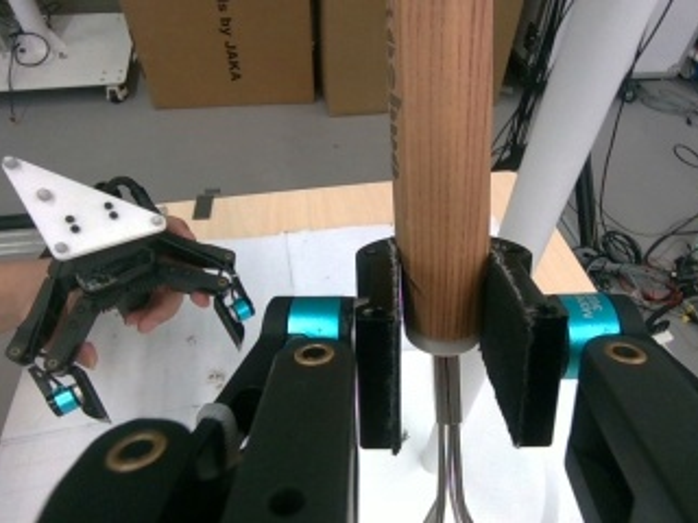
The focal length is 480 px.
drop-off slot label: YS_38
<question>How far does the handle at pixel [446, 164] sit from point [171, 114]? Measure in metres.</question>
<answer>2.042 metres</answer>
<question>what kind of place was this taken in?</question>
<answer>a lab or workshop</answer>
<question>Please identify which of point [101, 168] and point [480, 306] is nearest the camera.</question>
<answer>point [480, 306]</answer>
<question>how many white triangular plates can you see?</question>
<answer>There is one white triangular plate.</answer>
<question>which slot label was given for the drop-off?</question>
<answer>YS_38</answer>
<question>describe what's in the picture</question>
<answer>A black two-jaw gripper with teal bands holds a wire-ended tool by its wooden handle over a white-covered table, while a hand holds another black gripper device with a white triangular plate at left.</answer>
